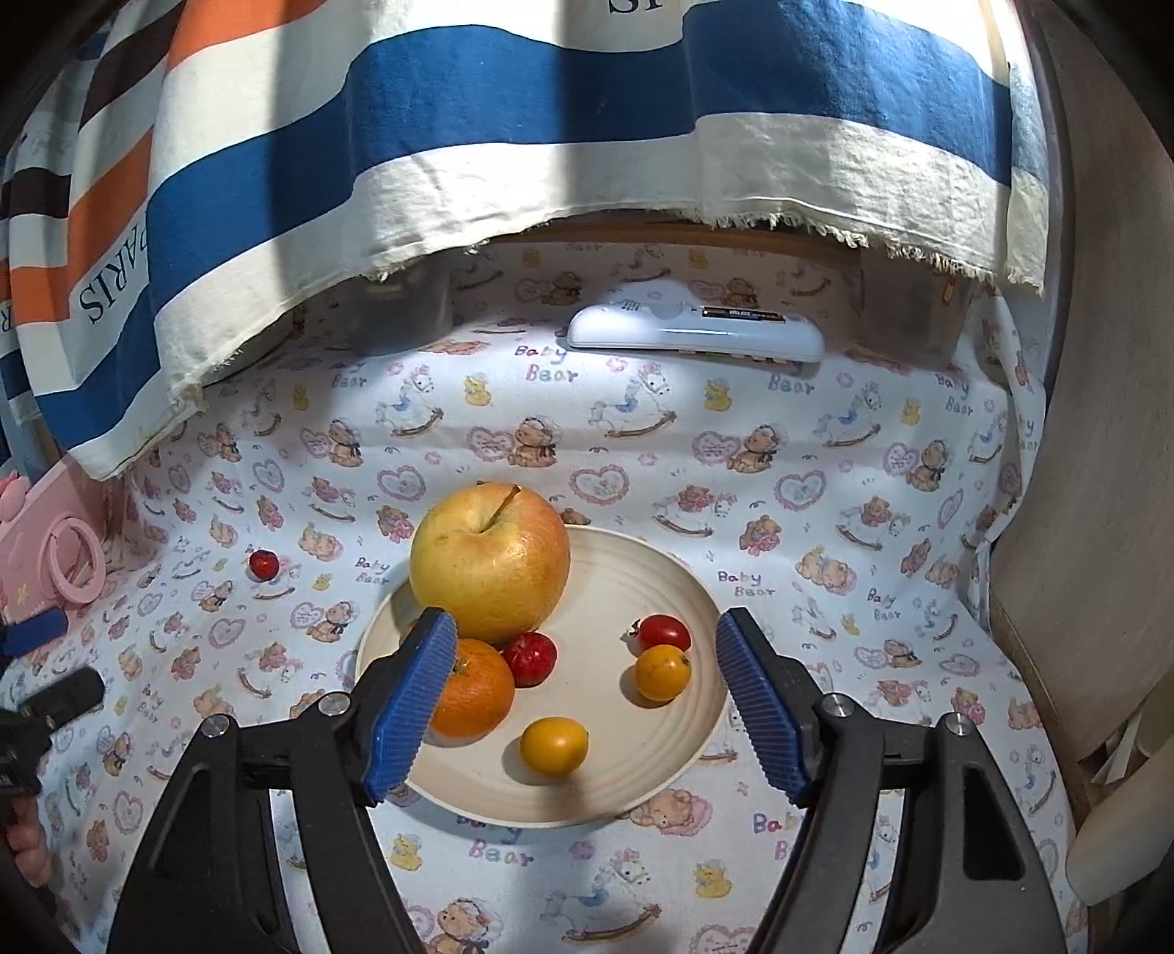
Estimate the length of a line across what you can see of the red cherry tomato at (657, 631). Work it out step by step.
True size ≈ 2.9 cm
Edge pixels: (635, 631), (689, 633)
Apparent size = √((689 − 635)² + (633 − 631)²) = 54 px
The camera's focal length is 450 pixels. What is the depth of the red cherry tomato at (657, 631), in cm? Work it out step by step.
Distance = focal length × true size ÷ apparent size = 450 × 2.9 ÷ 54 = 24.2 cm
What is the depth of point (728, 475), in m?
0.268
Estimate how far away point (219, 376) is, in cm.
27.0
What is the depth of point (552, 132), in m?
0.180
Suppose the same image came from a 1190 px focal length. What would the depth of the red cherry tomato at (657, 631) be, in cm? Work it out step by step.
Distance = focal length × true size ÷ apparent size = 1190 × 2.9 ÷ 54 = 63.9 cm
